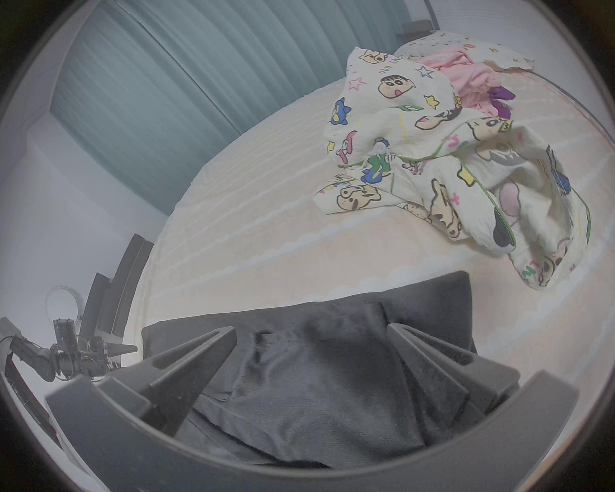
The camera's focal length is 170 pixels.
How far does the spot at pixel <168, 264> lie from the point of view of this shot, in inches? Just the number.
16.9
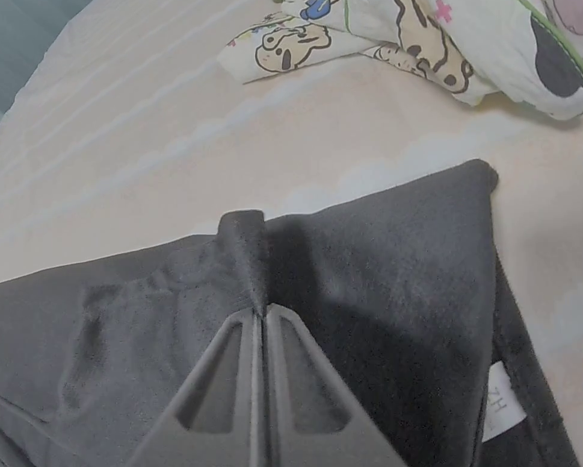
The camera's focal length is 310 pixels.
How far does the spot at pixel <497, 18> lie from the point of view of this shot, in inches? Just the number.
3.1
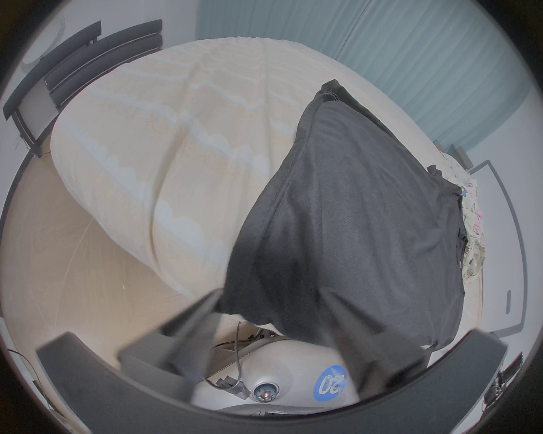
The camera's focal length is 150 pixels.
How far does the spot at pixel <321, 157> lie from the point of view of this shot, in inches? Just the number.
5.5
